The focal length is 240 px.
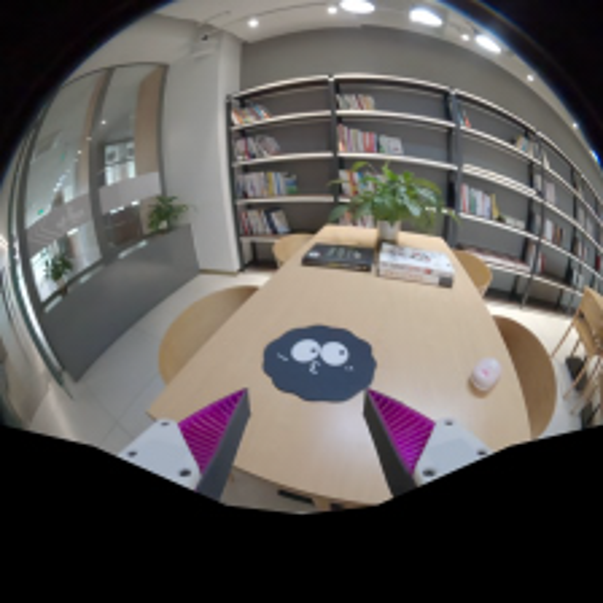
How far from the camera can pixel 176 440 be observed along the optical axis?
8.2 centimetres

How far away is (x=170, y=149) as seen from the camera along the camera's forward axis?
2078mm

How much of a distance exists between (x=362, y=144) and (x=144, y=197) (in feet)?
8.327

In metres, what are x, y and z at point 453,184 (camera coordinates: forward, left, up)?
(1.660, -1.424, 1.093)

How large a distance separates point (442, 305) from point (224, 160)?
2.397m

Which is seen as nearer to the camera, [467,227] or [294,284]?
[294,284]

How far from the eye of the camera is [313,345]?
0.477m

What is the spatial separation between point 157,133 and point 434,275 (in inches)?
132.06

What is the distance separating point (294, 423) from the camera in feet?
1.074

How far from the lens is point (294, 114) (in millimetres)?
1653

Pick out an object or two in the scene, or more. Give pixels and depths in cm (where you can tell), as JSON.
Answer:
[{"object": "windows", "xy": [82, 176]}, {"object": "long pale wooden table", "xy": [378, 337], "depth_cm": 48.9}]

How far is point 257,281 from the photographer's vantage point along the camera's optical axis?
2.533 metres

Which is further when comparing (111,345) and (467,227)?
(467,227)

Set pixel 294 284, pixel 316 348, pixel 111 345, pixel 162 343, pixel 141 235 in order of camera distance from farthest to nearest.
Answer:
pixel 141 235, pixel 111 345, pixel 294 284, pixel 162 343, pixel 316 348

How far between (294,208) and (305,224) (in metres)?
0.217

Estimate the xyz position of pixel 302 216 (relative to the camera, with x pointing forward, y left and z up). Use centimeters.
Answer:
(247.4, -0.9, 92.1)

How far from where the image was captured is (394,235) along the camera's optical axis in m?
0.903

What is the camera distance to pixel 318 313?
0.580m
